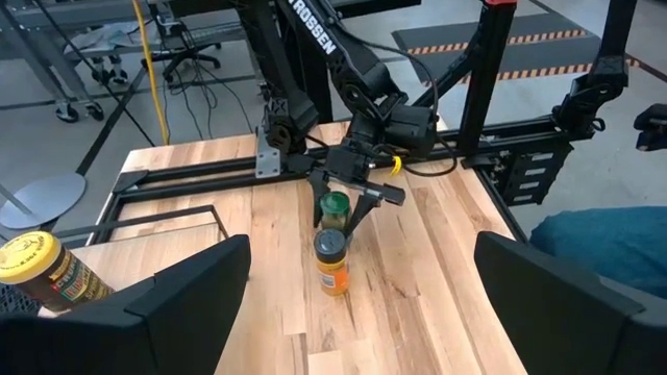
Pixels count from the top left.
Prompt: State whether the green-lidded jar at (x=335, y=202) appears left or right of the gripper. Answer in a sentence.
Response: To line up with the green-lidded jar at (x=335, y=202), the gripper must shift left.

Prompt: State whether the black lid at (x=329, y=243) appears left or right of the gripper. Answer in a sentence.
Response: To line up with the black lid at (x=329, y=243), the gripper must shift left.

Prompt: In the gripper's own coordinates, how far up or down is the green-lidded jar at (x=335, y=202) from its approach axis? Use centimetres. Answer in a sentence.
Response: For the arm to point straight at the green-lidded jar at (x=335, y=202), its up/down shift in the gripper's frame is 13.6 cm down.

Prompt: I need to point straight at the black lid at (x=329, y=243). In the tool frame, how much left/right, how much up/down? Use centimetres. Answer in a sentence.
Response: The alignment correction needed for the black lid at (x=329, y=243) in the gripper's frame is 2.0 cm left and 16.6 cm down.

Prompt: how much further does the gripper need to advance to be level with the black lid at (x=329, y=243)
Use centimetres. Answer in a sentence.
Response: Depth-wise, along the approach, the black lid at (x=329, y=243) lies in front of the fingers by 30.9 cm.

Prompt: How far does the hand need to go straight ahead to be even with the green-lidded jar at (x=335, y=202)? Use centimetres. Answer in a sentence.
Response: In the gripper's forward direction, the gap from the tips to the green-lidded jar at (x=335, y=202) measures 37.9 cm.

